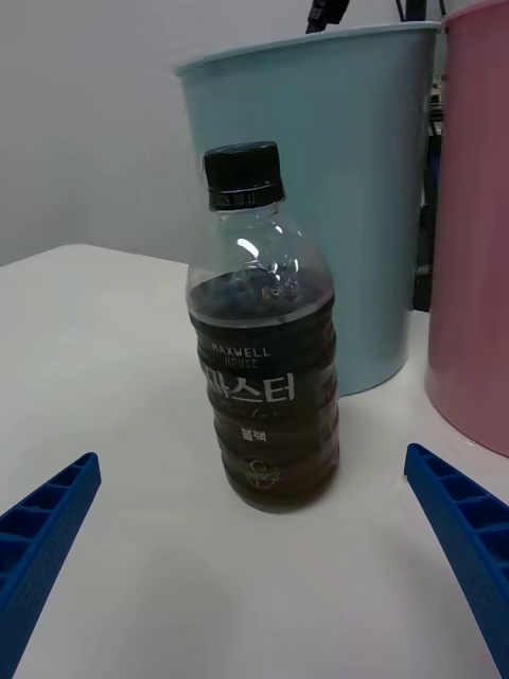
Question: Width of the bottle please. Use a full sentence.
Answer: The width across the bottle works out to 6.1 cm.

